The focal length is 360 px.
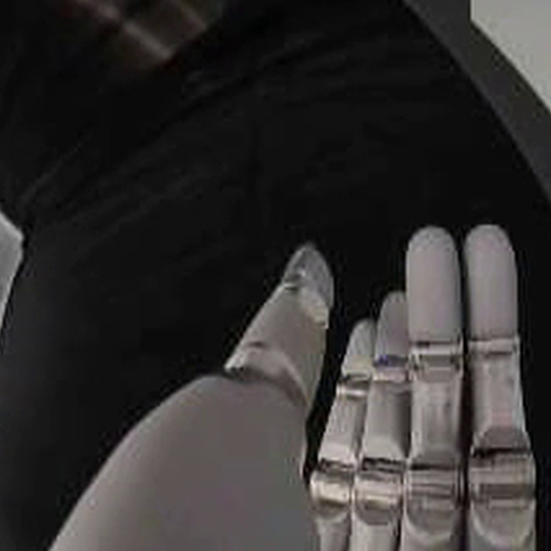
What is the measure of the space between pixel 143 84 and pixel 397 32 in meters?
0.873

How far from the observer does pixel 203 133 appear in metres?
1.171

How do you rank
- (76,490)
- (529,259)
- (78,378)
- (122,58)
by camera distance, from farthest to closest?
(122,58) → (78,378) → (76,490) → (529,259)

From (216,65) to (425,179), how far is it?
0.839 metres

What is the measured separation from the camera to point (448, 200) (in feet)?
2.297

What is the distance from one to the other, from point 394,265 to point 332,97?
505 mm

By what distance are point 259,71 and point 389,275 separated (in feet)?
2.749

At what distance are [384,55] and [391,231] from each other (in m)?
0.553

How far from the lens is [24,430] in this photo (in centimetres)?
93.5

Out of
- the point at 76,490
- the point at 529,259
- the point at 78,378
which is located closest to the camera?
the point at 529,259

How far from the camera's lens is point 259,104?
111.1 cm

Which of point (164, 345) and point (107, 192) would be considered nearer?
point (164, 345)

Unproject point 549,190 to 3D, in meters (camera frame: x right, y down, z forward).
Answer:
(0.244, -0.079, 0.272)

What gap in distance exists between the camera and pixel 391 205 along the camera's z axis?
0.746 metres

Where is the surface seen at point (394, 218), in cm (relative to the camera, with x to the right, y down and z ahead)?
(24.4, -10.2, 72.9)

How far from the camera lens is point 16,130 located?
1.271 metres

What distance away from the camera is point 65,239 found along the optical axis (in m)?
1.311

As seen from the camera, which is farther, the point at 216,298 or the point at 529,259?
the point at 216,298

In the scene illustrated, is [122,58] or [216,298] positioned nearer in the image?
[216,298]

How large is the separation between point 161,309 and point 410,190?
2.061 ft

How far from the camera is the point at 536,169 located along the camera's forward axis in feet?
0.947

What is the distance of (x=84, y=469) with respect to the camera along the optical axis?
2.483 feet

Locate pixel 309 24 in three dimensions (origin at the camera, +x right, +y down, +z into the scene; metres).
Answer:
(0.111, -0.691, 1.146)
